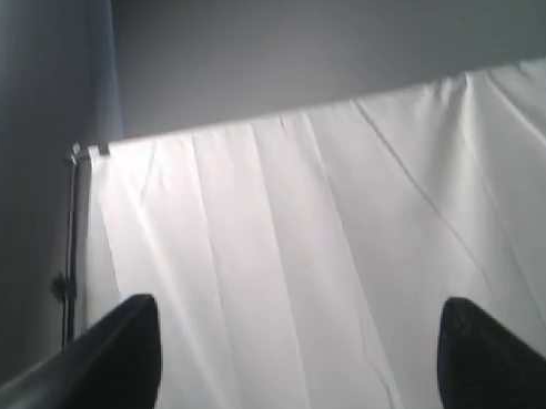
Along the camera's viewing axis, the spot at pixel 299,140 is 99 cm out.
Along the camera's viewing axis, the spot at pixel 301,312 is 90 cm out.
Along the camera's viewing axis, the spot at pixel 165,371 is 92 cm out.
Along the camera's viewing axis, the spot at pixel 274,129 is 100 cm out.
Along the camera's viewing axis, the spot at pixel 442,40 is 113 cm out.
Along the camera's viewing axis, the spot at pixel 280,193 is 97 cm out.
